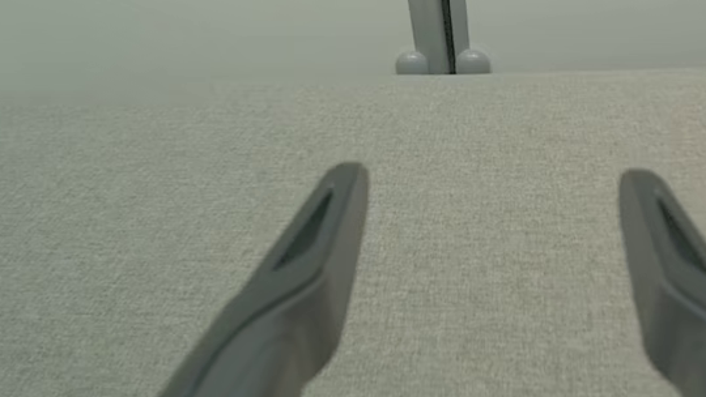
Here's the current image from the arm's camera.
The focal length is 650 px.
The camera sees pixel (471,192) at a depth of 0.31 meters.
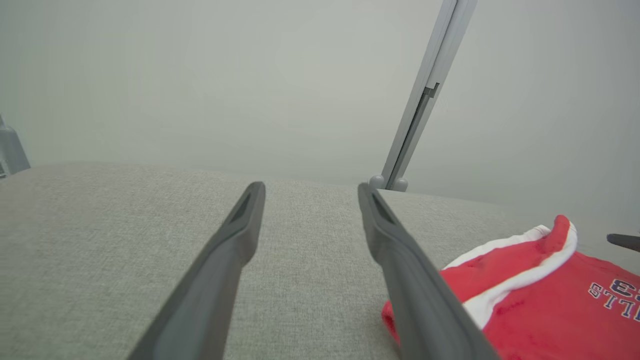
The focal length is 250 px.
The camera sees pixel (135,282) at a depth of 0.18 meters.
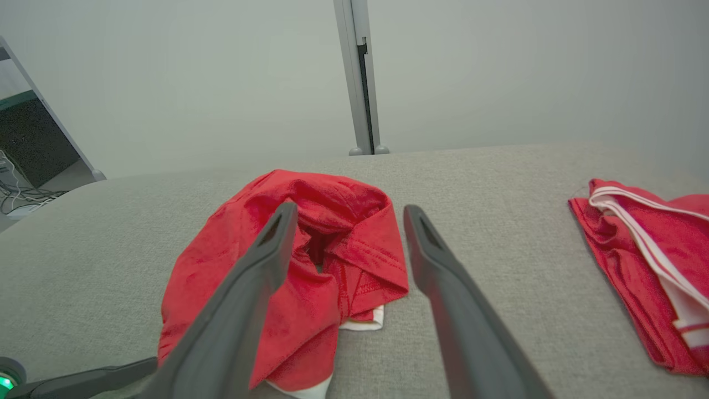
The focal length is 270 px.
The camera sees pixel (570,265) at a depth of 0.21 meters.
